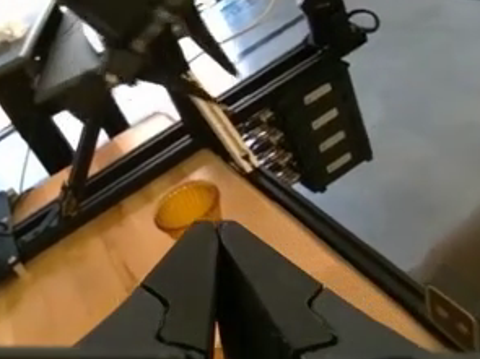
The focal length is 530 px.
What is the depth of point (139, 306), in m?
0.07
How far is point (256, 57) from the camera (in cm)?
288.5
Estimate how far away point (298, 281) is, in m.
0.08
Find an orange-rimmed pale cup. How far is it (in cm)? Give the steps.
Position in the image: (187, 205)
Endpoints: (154, 222), (218, 194)
Apparent span = √((218 − 154)² + (222 − 194)²) = 70 px
Physical span ≈ 6.8 cm
Depth = focal length × physical span ÷ apparent span = 530 × 6.8 ÷ 70 = 51.5 cm
